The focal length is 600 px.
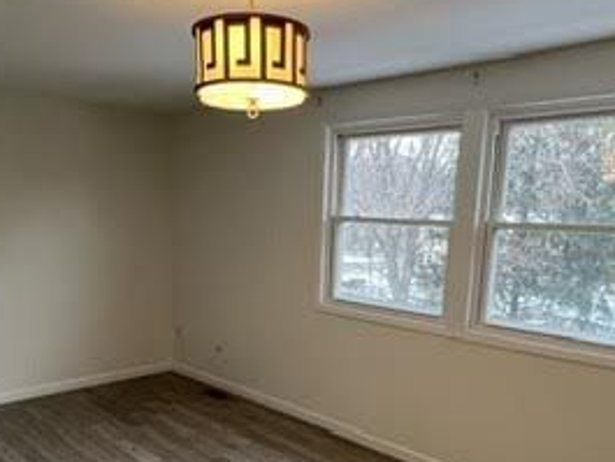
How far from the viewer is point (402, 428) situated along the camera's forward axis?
3623 millimetres

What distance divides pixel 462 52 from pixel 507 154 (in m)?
0.57

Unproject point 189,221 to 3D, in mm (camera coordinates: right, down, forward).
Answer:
(-1039, -29, 5324)

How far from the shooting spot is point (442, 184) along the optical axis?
3.59 metres

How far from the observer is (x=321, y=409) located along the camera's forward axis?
415 centimetres

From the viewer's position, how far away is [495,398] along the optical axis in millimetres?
3181

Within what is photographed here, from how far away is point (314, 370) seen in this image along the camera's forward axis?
421 cm

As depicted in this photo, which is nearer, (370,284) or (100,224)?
(370,284)

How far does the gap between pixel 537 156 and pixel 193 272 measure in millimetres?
3117

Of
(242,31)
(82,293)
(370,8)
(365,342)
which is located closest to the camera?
(242,31)

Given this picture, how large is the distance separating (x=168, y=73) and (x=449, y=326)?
2.27m

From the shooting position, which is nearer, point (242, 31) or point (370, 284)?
point (242, 31)

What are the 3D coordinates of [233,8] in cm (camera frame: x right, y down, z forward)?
(-30, -87, 264)

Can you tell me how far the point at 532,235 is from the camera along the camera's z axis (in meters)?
3.16

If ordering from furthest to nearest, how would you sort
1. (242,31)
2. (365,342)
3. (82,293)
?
(82,293), (365,342), (242,31)

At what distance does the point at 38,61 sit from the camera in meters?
3.62

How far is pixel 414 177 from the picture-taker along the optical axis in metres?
3.74

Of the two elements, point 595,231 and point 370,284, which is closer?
point 595,231

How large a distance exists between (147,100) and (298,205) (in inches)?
59.5

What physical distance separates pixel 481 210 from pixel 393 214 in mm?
663

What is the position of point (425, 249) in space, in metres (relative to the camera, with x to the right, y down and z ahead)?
(0.71, 0.15, 3.64)

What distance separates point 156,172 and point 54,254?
1145 mm

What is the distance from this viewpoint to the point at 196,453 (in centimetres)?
359
